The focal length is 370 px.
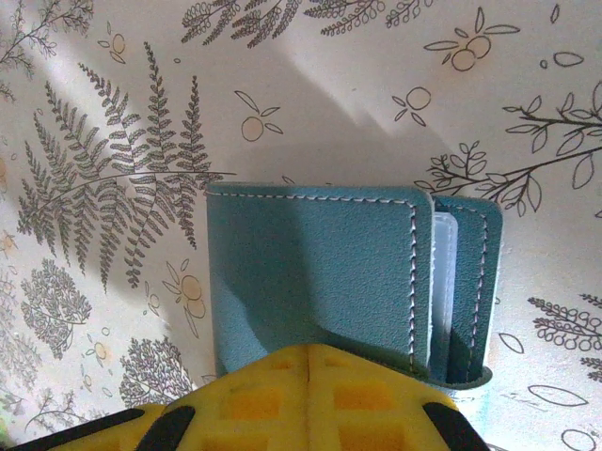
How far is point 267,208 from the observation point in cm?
9.7

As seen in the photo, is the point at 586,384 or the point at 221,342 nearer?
the point at 586,384

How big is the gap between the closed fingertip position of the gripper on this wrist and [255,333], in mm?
22

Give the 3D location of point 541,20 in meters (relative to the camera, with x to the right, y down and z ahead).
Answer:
(0.050, -0.044, 0.077)

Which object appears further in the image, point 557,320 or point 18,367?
point 18,367

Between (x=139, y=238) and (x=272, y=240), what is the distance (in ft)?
0.274

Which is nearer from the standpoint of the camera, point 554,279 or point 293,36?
point 554,279

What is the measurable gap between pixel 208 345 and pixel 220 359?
0.024 meters

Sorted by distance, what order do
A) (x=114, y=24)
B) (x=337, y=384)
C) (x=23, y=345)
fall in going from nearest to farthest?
(x=337, y=384), (x=114, y=24), (x=23, y=345)

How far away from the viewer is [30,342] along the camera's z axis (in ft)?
0.733

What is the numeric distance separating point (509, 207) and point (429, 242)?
0.081 ft

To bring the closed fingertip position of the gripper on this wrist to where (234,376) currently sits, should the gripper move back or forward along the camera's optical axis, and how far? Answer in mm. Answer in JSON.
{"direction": "back", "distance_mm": 19}

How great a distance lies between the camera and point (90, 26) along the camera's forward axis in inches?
5.89

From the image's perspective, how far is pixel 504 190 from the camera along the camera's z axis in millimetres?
85

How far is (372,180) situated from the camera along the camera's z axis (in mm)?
101

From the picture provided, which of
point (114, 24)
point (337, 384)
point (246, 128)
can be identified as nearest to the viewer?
point (337, 384)

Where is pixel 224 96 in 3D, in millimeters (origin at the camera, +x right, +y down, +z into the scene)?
(-26, -43, 121)

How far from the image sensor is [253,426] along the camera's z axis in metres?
0.058

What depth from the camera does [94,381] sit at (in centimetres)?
19.2

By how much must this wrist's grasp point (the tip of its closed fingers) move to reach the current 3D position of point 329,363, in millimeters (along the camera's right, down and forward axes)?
(5, -5, -13)

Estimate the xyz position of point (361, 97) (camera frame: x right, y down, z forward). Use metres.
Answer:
(0.016, -0.035, 0.099)

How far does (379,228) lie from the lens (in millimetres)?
82

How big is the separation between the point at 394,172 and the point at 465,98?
0.079 ft

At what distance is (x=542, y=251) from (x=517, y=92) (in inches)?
1.43

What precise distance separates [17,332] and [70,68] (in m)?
0.173

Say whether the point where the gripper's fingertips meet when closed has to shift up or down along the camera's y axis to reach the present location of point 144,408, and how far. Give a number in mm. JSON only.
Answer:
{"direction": "down", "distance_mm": 23}

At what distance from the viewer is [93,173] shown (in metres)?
0.164
